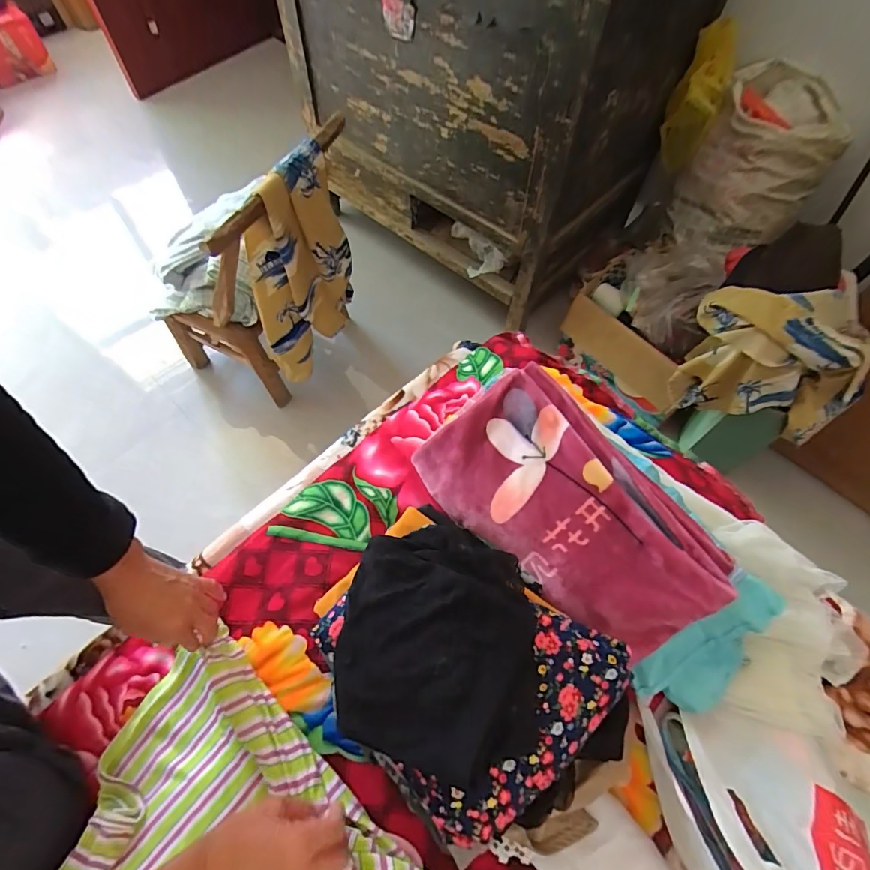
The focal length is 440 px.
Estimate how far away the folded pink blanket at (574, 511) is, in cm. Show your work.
Edges: (461, 408), (683, 629)
Actual size ≈ 36.7 cm
Apparent size = sqrt((683 - 461)^2 + (629 - 408)^2) = 313 px
Depth = focal length * actual size / apparent size = 440 * 36.7 / 313 = 51.6 cm
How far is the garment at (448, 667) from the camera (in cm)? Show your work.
Edges: (442, 513), (444, 786)
Actual size ≈ 24.8 cm
Apparent size = sqrt((444 - 442)^2 + (786 - 513)^2) = 273 px
Depth = focal length * actual size / apparent size = 440 * 24.8 / 273 = 40.0 cm
